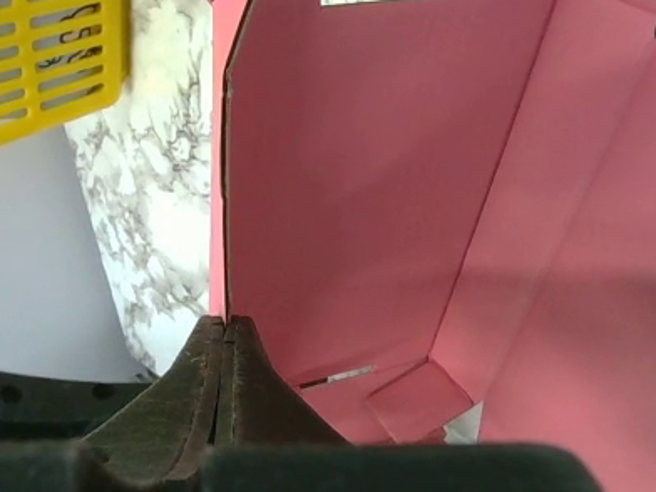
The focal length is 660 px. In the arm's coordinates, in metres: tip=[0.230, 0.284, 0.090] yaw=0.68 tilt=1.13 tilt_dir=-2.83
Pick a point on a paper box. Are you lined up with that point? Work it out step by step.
Paper box: pixel (387, 191)
Where the gripper would land if lowered straight down: (492, 249)
Error right in the picture ≈ -0.005 m
Error up in the picture ≈ 0.023 m
Picture right, in the arm's axes = (cos(yaw), sin(yaw)) = (cos(0.68), sin(0.68)) = (0.778, 0.629)
Picture up, in the arm's axes = (-sin(yaw), cos(yaw)) = (-0.629, 0.778)
Move = error right * picture right + error up * picture up = -0.005 * (0.778, 0.629) + 0.023 * (-0.629, 0.778) = (-0.018, 0.015) m
Goal = tip + move = (0.230, 0.284) + (-0.018, 0.015) = (0.212, 0.299) m
Distance to move = sqrt((-0.018)^2 + 0.015^2) = 0.023 m
Lined up (within 0.02 m)? 0.023 >= 0.02, so no
